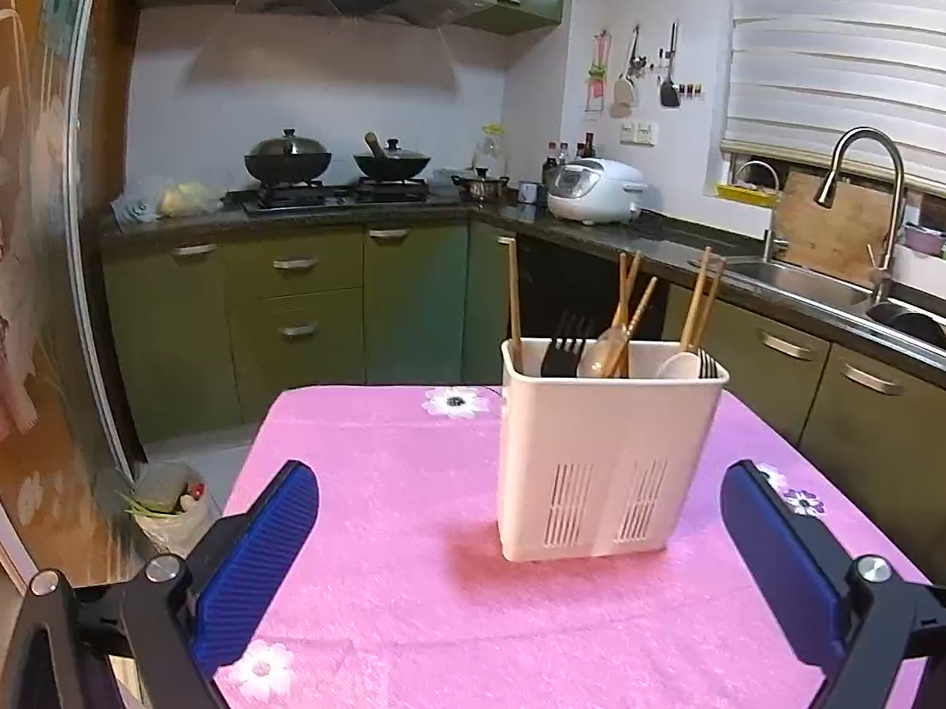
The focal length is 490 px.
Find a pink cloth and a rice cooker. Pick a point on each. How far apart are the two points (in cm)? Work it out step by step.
Pink cloth: pixel (424, 685), depth ~ 22.6 cm
Rice cooker: pixel (591, 192), depth ~ 145.2 cm
Difference across the image ~ 69.6 cm
Depth difference = 145.2 - 22.6 = 122.6 cm
Total distance = sqrt(difference across the image**2 + depth difference**2) = sqrt(69.6**2 + 122.6**2) = 141.0 cm
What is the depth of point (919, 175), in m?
0.98
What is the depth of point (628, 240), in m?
1.32
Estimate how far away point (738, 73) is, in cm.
140.6
